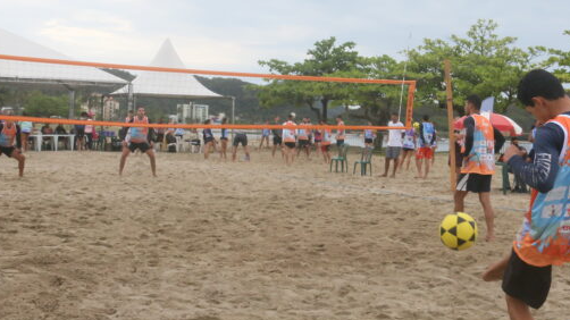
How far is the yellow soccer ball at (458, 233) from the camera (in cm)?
392.0
